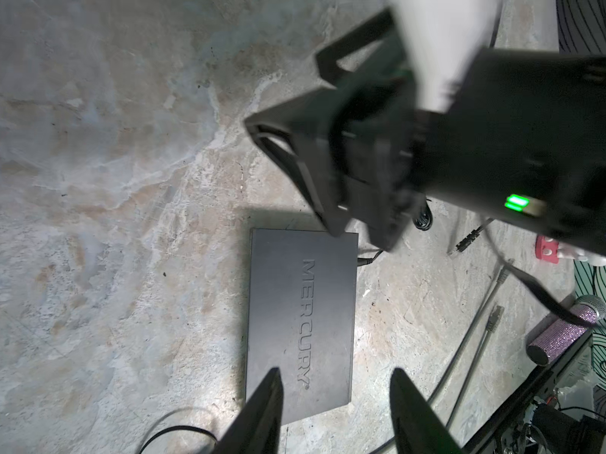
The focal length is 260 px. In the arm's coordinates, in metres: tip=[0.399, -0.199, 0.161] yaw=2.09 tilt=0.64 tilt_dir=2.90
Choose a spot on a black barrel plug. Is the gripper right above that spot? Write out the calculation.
Black barrel plug: at (464, 241)
Where the gripper would land: (259, 298)
Gap right in the picture ≈ 0.268 m
Gap up in the picture ≈ 0.037 m
Picture right, in the arm's axes = (cos(yaw), sin(yaw)) = (cos(2.09), sin(2.09)) = (-0.496, 0.868)
Picture up, in the arm's axes = (-sin(yaw), cos(yaw)) = (-0.868, -0.496)
Move = gap right · picture right + gap up · picture up = 0.268 · (-0.496, 0.868) + 0.037 · (-0.868, -0.496) = (-0.165, 0.214) m
New position = tip + move = (0.399, -0.199) + (-0.165, 0.214) = (0.234, 0.015) m
Distance to move = √((-0.165)² + 0.214²) = 0.270 m
Lined up (within 0.02 m)? 0.270 ≥ 0.02, so no
